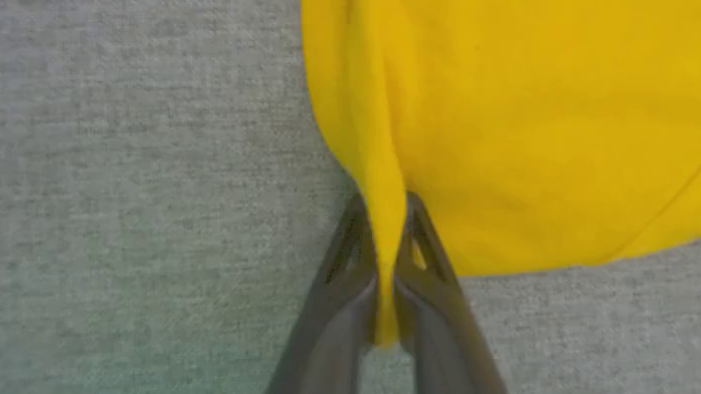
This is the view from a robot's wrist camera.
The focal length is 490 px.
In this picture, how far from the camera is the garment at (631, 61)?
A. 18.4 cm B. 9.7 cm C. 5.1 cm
B.
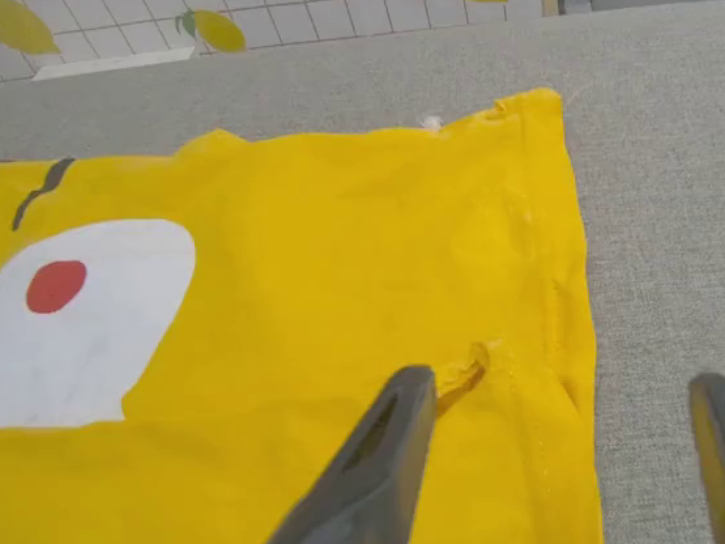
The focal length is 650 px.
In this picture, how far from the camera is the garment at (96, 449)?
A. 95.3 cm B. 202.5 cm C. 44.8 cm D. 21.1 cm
D.
